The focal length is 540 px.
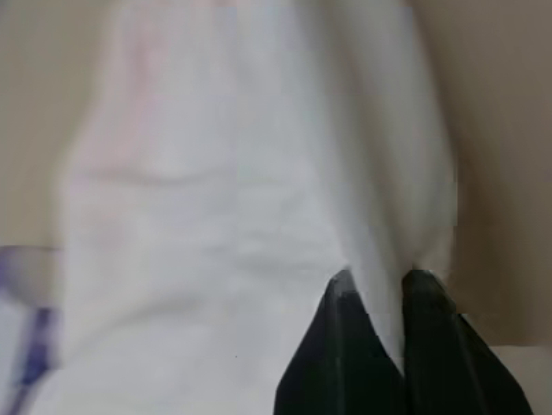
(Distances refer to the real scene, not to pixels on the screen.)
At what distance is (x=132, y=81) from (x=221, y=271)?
0.521 feet

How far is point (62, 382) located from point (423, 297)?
0.340 metres

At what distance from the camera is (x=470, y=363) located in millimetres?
63

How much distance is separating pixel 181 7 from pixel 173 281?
150 millimetres

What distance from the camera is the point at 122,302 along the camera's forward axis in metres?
0.322

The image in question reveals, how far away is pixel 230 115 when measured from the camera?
0.850 feet

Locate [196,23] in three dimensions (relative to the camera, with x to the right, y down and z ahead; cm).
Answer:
(-4.1, -9.4, 29.3)

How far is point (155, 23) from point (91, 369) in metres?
0.210

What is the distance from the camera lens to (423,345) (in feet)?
0.212

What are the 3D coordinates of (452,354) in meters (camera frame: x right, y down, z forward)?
(0.021, 0.018, 0.064)

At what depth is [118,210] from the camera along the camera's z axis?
347 millimetres

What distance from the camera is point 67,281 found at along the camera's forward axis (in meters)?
0.376

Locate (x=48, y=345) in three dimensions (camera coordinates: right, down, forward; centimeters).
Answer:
(-16.5, 10.1, 40.3)

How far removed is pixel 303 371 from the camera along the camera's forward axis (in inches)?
2.55

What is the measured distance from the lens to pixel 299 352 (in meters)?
0.068

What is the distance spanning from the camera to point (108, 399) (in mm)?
314
